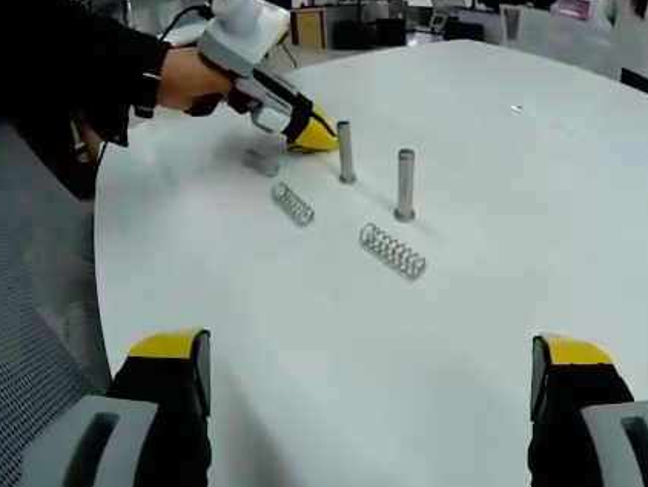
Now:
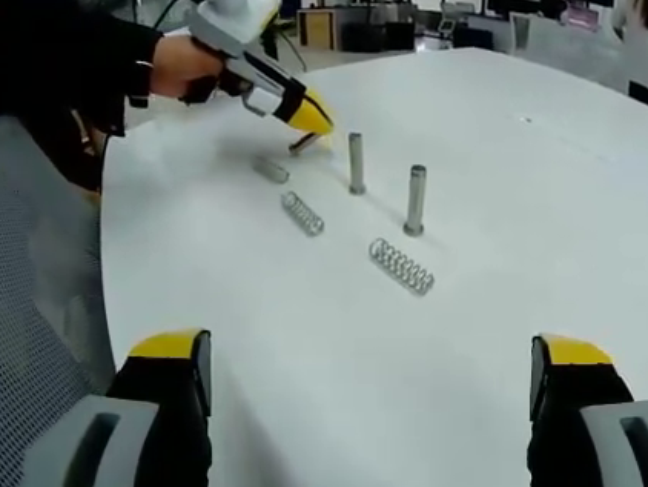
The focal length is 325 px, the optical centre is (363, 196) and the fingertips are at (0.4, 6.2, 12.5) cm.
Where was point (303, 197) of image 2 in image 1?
[293, 188]
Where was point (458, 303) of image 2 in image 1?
[452, 290]
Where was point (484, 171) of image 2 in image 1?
[475, 158]
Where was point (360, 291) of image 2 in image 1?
[352, 282]
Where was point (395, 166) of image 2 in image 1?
[384, 153]
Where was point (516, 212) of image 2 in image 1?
[509, 198]
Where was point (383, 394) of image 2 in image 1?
[377, 382]
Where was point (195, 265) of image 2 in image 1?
[189, 260]
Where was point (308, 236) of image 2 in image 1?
[298, 227]
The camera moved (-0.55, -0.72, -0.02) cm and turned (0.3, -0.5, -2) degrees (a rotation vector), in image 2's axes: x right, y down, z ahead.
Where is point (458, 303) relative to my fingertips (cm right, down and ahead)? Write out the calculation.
Match in image 1: (452, 290)
Lens distortion: too large to triangulate
Depth by eye ~ 20.2 cm
Right of the camera ~ 6.3 cm
Down from the camera ~ 7.1 cm
Offset = (right, down, depth) - fingertips = (6.3, 7.1, 20.2) - (0.4, 6.2, 12.5) = (5.9, 0.9, 7.7) cm
Between the fingers? no
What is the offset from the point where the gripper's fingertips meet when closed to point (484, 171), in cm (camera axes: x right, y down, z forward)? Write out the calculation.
Match in image 1: (475, 158)
Lens distortion: small
Without the rotation = (475, 158) rotated by (-0.3, 0.5, 2) degrees = (479, 164)
Disparity in y = 164 - 171 = -7 px, too small to triangulate
Depth by eye ~ 34.0 cm
Right of the camera ~ 13.3 cm
Down from the camera ~ -2.7 cm
Offset = (right, down, depth) - fingertips = (13.3, -2.7, 34.0) - (0.4, 6.2, 12.5) = (12.9, -8.9, 21.5) cm
Between the fingers? no
